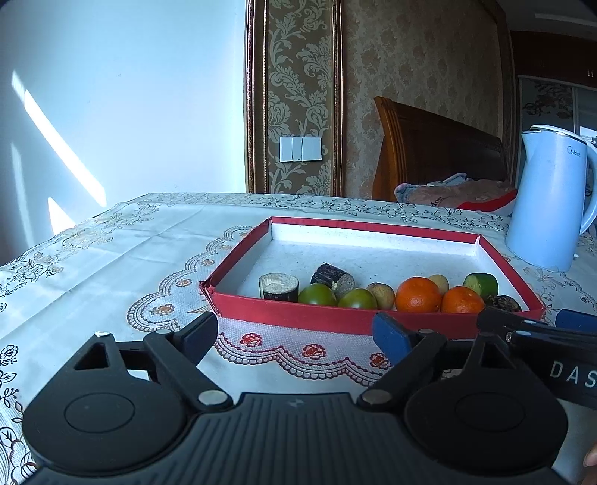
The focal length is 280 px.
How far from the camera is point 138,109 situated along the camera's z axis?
71.8 centimetres

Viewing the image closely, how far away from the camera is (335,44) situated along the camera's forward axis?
898mm

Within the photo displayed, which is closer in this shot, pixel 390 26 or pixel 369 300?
pixel 369 300

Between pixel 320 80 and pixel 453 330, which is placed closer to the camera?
pixel 453 330

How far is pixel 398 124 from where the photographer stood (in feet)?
3.760

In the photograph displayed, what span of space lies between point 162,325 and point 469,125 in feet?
7.430

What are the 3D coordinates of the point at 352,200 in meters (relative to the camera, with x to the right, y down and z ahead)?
(0.132, -0.112, 0.637)

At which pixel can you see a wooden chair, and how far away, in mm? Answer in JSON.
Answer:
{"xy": [429, 157], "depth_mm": 1295}

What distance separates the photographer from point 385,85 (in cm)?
115.0

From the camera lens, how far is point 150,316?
24.0 cm

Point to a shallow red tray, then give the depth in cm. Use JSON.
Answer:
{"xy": [336, 319], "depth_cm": 21.8}

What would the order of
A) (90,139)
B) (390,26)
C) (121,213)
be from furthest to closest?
(390,26)
(90,139)
(121,213)

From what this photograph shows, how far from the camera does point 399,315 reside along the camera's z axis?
204 millimetres

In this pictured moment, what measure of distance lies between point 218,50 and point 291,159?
484 millimetres

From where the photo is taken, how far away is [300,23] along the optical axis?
2.612 feet

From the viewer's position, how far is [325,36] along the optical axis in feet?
2.834

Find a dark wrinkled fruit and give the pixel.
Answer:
[502, 302]

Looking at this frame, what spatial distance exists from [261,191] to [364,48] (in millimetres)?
849

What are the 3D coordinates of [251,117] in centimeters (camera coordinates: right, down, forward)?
(-14.6, -43.3, 84.6)

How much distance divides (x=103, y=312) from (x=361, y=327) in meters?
0.256
